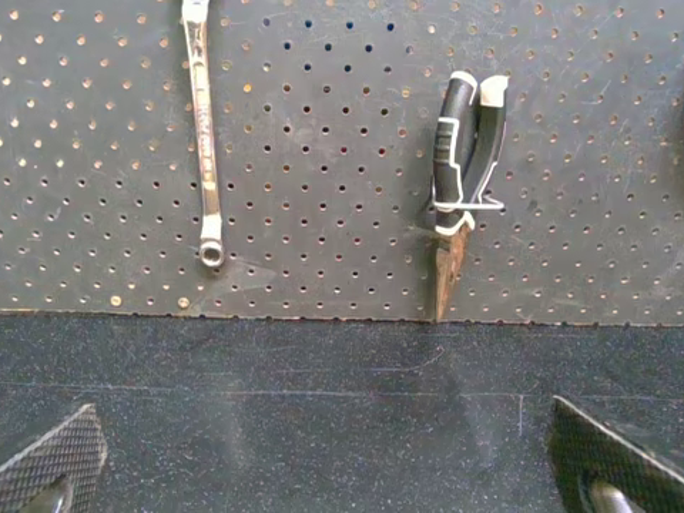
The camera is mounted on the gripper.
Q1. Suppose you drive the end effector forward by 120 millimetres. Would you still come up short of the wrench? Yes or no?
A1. Yes.

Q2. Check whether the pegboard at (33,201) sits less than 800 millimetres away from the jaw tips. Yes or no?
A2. Yes.

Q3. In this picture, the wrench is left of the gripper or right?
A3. left

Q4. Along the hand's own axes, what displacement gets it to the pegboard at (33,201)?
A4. Left 215 millimetres, then down 37 millimetres, then forward 228 millimetres.

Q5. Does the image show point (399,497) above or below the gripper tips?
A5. Below.

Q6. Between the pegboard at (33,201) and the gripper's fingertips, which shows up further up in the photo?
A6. The pegboard at (33,201).

